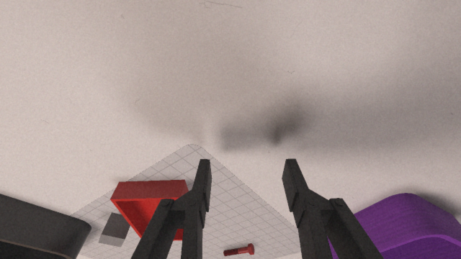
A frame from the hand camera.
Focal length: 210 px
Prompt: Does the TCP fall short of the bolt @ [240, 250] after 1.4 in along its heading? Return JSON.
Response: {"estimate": false}

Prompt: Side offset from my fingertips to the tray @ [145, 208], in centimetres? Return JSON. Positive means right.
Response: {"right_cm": -10.8}

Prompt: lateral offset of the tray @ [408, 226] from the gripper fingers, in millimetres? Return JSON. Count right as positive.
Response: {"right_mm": 155}

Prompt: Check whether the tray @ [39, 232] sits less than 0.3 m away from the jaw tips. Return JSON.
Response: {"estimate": true}

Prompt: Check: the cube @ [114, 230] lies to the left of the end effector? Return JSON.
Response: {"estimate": true}

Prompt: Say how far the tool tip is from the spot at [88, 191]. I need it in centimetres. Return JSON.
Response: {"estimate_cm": 17.8}

